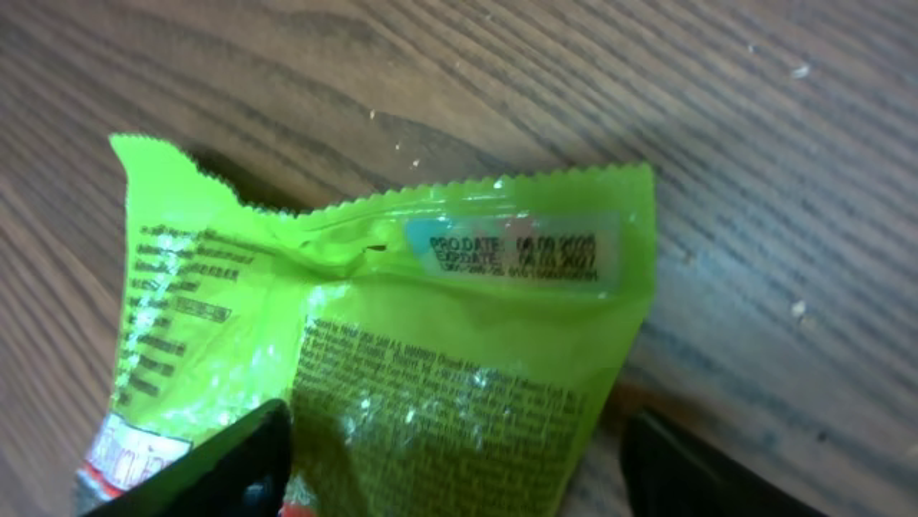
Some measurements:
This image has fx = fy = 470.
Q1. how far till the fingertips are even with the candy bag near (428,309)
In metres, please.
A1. 0.015

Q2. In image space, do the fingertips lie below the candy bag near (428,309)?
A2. yes

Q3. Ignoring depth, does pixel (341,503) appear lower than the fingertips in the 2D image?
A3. yes

